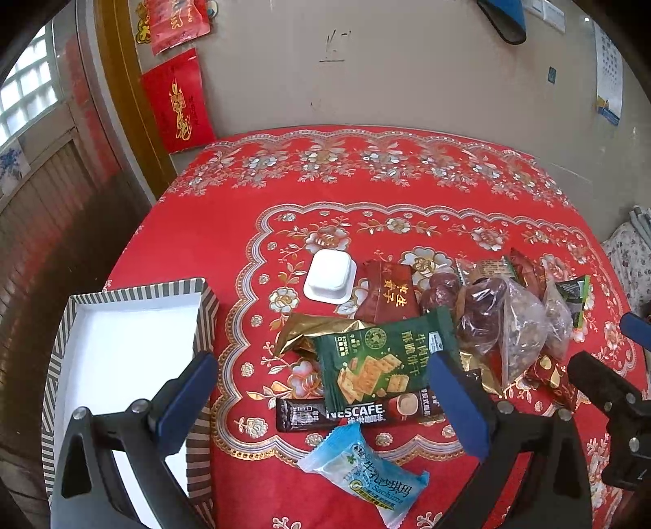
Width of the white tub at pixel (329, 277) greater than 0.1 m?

no

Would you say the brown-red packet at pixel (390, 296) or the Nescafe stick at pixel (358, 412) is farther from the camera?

the brown-red packet

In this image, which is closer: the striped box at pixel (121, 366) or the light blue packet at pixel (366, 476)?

the light blue packet

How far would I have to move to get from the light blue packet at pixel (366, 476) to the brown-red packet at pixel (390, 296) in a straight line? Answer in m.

0.13 m

